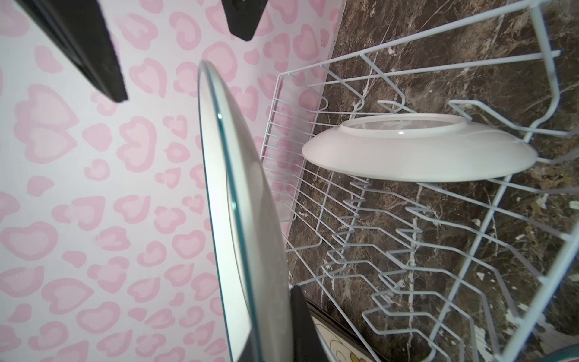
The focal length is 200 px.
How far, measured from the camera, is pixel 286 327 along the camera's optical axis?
6.5cm

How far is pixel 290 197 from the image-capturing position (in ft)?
1.858

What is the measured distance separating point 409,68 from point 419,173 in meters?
0.262

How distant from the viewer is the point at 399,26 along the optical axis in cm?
34.0

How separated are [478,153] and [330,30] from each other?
0.509 metres

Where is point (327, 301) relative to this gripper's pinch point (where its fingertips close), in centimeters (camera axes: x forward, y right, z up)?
(30.5, 8.6, -17.3)

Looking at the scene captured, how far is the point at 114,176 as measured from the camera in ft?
1.299

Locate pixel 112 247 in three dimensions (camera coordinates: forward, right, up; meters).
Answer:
(0.418, -0.353, -0.129)

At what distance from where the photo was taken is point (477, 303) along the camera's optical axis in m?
0.214

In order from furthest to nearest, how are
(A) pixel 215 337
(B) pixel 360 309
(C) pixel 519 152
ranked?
1. (A) pixel 215 337
2. (B) pixel 360 309
3. (C) pixel 519 152

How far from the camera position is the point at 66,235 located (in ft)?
1.259

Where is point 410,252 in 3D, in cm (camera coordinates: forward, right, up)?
(27.8, 17.5, -9.3)

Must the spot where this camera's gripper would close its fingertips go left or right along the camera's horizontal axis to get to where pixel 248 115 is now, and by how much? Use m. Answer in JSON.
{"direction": "left", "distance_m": 0.083}

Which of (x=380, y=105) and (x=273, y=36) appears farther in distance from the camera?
(x=273, y=36)

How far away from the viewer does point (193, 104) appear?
1.394ft

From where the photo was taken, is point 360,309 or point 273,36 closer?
point 360,309

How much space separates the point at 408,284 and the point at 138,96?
538mm

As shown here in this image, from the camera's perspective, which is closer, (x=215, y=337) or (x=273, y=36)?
(x=273, y=36)

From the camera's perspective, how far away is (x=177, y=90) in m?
0.408

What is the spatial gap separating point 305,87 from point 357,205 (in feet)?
1.037

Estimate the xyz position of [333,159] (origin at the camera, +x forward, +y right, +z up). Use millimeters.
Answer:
(175, 44, 17)

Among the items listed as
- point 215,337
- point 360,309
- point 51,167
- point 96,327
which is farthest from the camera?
point 215,337

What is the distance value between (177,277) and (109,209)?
207 mm

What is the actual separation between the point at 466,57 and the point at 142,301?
71.4cm

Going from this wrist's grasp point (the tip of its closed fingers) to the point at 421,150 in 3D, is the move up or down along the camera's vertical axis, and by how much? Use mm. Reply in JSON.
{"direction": "up", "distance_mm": 71}

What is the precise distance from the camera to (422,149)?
0.486ft

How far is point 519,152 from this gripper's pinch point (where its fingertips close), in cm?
18.2
